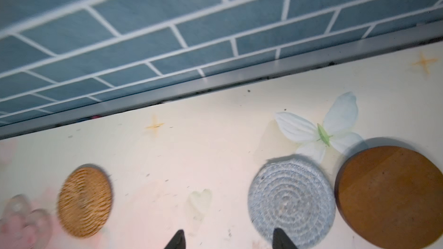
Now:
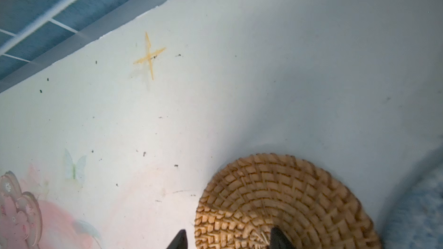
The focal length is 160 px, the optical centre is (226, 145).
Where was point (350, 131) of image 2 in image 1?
[238, 163]
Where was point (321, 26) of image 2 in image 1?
[228, 125]
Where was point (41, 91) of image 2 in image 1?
[70, 136]
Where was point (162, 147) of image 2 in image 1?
[158, 171]
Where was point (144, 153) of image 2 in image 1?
[147, 175]
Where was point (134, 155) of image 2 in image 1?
[140, 176]
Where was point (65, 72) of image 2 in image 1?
[94, 127]
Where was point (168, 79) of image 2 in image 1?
[164, 137]
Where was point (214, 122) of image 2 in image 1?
[187, 159]
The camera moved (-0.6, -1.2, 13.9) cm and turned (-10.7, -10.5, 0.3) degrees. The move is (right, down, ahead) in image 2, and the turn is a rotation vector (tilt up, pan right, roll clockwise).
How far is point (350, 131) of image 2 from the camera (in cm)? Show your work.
Same point in image 1: (238, 163)
Lens distortion: small
With the camera's turn undone = (238, 163) rotated by (10.7, 10.5, -0.3) degrees = (268, 133)
Shift in x = 268 − 350 = -82 px
Pixels from centre = 268 − 226 = 42 px
Depth = (focal length × move right − pixels from centre × move ahead) / shift = (160 × (-0.6) − 42 × 13.9) / (-82) = (-96 − 583.8) / (-82) = -679.8 / (-82) = 8.3 cm
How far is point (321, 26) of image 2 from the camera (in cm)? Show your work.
Same point in image 1: (228, 125)
Lens distortion: small, but non-square pixels can throw off triangulation
Estimated depth ≈ 8.7 cm
